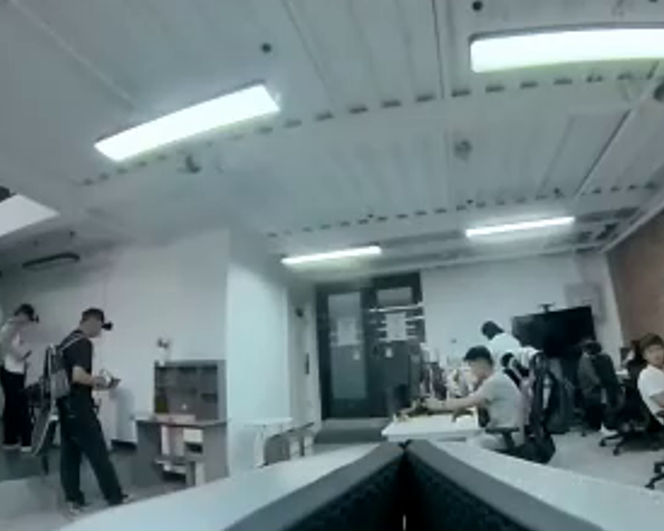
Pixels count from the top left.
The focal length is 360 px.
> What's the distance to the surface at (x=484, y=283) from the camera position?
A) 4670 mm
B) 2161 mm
A) 4670 mm
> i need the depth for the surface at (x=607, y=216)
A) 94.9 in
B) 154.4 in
B) 154.4 in
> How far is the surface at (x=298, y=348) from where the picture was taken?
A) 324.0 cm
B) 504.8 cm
B) 504.8 cm
